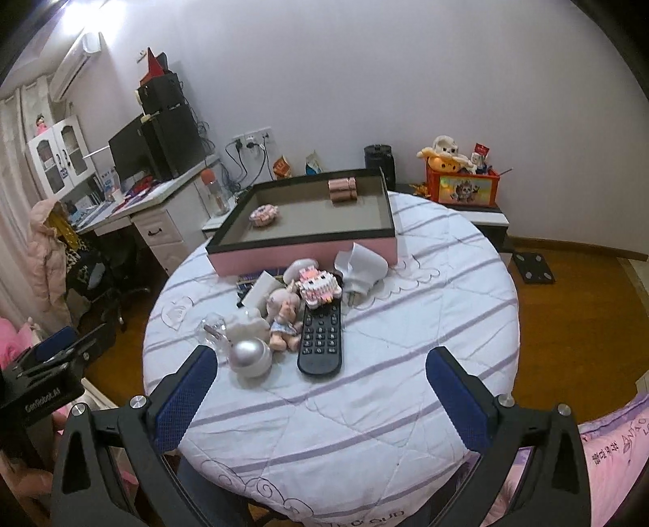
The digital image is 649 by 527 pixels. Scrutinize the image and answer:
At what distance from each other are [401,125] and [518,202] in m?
0.81

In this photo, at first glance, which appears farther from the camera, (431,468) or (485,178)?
(485,178)

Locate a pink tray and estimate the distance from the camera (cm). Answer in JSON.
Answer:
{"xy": [300, 253], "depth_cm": 33.9}

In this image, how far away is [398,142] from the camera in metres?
1.05

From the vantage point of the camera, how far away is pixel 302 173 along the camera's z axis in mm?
1284

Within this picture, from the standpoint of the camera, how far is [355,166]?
119.6 centimetres

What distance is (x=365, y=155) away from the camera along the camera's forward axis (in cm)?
105.2

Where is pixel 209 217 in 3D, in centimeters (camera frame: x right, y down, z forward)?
(-60.7, -33.6, 125.3)

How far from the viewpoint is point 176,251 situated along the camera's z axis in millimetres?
1130

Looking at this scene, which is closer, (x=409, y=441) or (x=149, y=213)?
(x=409, y=441)

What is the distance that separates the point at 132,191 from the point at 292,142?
3.502 ft

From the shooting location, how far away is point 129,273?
4.551 ft

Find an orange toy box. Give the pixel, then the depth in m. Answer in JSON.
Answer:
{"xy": [463, 187], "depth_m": 0.901}

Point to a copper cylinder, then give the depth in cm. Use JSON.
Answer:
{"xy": [343, 189], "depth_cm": 45.9}

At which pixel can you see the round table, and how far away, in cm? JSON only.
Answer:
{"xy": [406, 324], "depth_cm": 26.0}

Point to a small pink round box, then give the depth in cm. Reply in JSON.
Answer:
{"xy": [264, 215], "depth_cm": 45.3}

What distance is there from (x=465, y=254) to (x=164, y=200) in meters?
1.19

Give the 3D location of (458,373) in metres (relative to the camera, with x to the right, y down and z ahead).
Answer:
(0.053, 0.037, 0.080)

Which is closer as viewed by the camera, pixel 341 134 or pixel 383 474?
pixel 383 474

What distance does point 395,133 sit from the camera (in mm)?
1028

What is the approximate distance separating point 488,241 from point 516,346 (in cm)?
18.4

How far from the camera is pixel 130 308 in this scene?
1.57m
